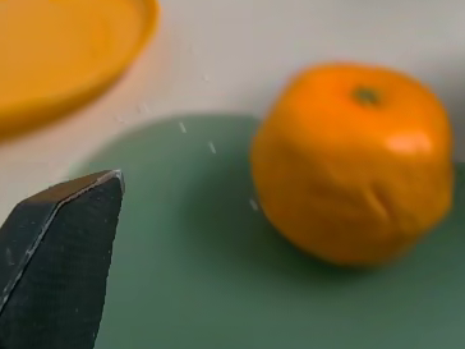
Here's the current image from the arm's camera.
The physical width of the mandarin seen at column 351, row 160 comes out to 6.5cm.
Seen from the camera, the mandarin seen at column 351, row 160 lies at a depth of 15.0cm.
